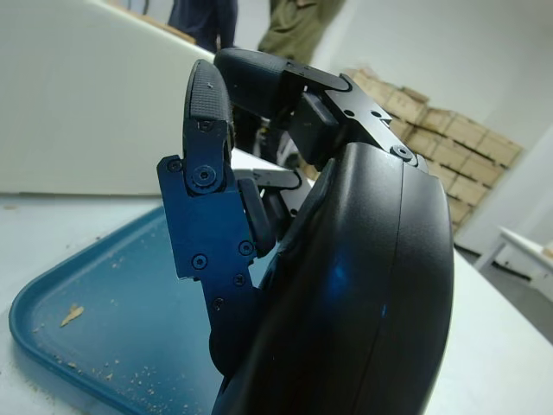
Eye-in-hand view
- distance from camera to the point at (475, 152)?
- about 2.89 meters
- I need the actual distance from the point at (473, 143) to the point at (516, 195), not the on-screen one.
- about 0.93 meters
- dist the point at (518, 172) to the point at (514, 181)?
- about 0.11 meters
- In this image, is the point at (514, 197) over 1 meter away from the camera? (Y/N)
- Y
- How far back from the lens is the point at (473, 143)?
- about 2.85 meters
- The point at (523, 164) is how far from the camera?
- about 2.90 meters
